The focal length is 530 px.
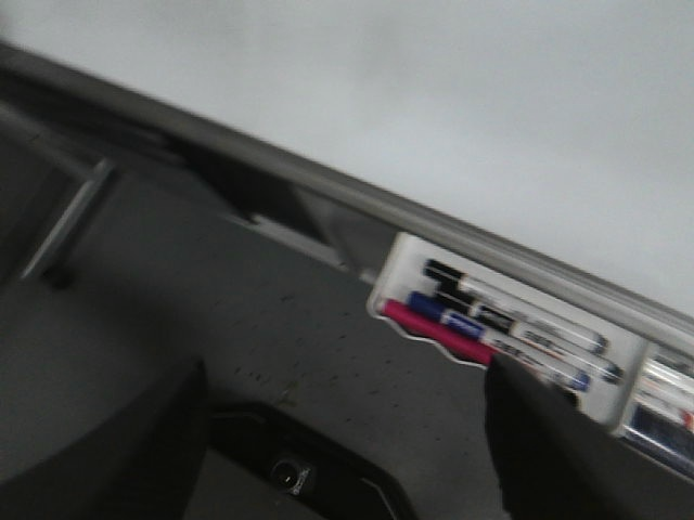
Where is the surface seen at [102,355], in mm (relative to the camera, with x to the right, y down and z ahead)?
(-568, 245, 1222)

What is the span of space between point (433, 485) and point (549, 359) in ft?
2.309

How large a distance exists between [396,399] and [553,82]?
917 millimetres

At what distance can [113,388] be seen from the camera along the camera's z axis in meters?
1.195

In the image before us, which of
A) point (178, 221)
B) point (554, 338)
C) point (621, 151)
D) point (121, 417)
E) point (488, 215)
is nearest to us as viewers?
point (121, 417)

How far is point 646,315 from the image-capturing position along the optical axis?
0.845ft

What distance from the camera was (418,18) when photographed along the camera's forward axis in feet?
0.797

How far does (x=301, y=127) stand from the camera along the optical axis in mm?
303

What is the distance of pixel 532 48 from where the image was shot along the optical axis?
0.743 ft

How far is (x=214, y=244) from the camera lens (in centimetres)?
125.5

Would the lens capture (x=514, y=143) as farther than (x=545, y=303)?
No

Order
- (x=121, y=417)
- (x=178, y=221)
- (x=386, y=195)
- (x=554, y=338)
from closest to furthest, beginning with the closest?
1. (x=121, y=417)
2. (x=386, y=195)
3. (x=554, y=338)
4. (x=178, y=221)

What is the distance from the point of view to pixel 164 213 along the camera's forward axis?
4.259ft

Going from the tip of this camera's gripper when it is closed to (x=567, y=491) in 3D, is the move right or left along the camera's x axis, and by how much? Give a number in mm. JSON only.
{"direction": "right", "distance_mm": 30}

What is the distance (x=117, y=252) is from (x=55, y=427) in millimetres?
410

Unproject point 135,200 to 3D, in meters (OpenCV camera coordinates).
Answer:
(-0.535, -0.118, 1.320)

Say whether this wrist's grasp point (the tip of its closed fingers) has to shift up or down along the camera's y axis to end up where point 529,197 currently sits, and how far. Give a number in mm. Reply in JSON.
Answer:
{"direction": "up", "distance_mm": 57}

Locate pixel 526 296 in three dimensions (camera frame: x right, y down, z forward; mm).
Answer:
(136, 37, 414)

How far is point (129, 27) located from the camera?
0.325 m

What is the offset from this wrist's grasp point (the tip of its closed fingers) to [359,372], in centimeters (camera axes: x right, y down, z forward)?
(1.7, 22.4, 98.2)

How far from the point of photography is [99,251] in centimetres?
130.3

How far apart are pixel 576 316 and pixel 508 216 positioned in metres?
0.175

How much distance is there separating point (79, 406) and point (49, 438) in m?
0.089

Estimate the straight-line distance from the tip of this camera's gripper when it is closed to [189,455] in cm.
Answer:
3.7

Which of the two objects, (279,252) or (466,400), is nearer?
(466,400)

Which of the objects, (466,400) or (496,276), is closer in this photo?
(496,276)

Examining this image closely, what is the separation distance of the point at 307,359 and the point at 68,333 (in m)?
0.581
